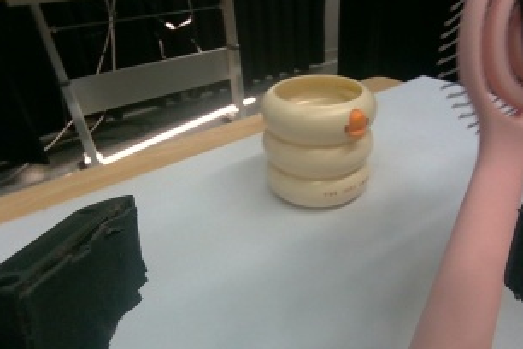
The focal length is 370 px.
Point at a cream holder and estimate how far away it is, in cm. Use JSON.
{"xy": [317, 108], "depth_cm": 29.1}
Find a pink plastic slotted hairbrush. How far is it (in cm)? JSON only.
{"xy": [506, 79], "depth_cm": 12.9}
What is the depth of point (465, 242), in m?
0.14
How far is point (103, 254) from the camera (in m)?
0.07
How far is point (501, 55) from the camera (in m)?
0.13
